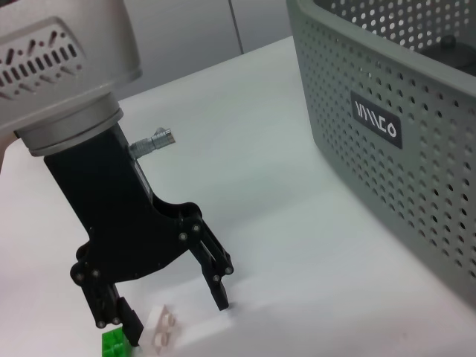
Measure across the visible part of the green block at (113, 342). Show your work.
Physical size ≈ 1.9 cm
Edge pixels: (101, 342), (128, 342)
Size in the image = 128 - 101 = 27 px
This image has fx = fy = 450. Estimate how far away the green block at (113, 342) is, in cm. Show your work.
Distance = focal length * physical size / size in the image = 450 * 1.9 / 27 = 31.7 cm
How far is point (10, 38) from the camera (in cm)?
19.8
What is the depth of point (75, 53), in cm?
20.6
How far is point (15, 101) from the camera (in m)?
0.21
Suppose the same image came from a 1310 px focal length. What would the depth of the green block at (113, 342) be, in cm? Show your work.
Distance = focal length * physical size / size in the image = 1310 * 1.9 / 27 = 92.2 cm
